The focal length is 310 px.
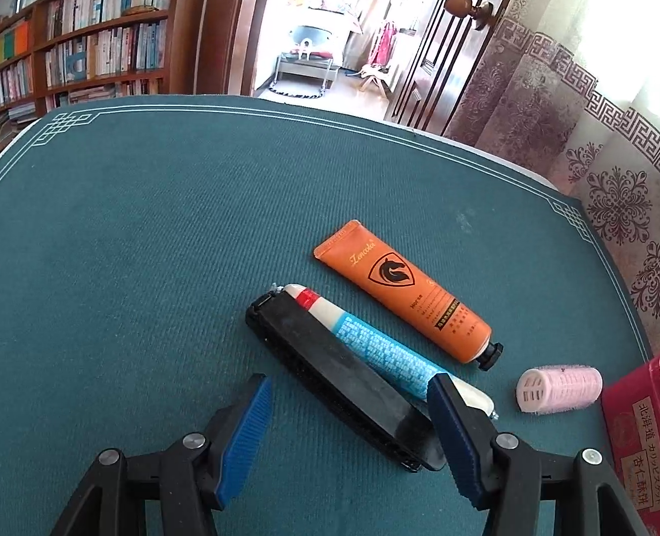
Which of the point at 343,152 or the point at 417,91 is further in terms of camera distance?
the point at 417,91

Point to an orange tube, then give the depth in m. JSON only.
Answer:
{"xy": [403, 291], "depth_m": 0.154}

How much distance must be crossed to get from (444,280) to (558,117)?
0.448 metres

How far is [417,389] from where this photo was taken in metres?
0.126

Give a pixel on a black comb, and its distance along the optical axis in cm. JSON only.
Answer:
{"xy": [343, 376], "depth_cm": 11.7}

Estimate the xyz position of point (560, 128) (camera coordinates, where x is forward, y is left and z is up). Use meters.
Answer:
(0.387, -0.389, 0.257)

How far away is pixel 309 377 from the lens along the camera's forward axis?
122 millimetres

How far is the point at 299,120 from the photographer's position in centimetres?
28.0

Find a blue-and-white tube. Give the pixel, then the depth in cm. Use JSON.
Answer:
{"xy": [382, 352], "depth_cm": 12.9}

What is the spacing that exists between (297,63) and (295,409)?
125.32 inches

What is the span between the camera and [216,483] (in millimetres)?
58

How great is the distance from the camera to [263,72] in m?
2.365

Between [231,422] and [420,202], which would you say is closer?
[231,422]

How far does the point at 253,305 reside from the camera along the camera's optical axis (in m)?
0.126

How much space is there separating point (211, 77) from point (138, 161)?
1194mm

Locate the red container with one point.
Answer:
(641, 432)

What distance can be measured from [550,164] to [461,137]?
6.99 inches

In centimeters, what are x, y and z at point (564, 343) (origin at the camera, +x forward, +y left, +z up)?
(18.1, -17.7, -5.3)

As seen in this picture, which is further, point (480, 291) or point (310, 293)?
point (480, 291)

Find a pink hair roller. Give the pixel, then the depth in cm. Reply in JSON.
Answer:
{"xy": [560, 387], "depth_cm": 12.6}

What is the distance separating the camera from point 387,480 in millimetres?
107

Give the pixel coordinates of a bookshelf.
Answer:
[74, 64]

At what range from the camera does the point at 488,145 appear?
1.395ft
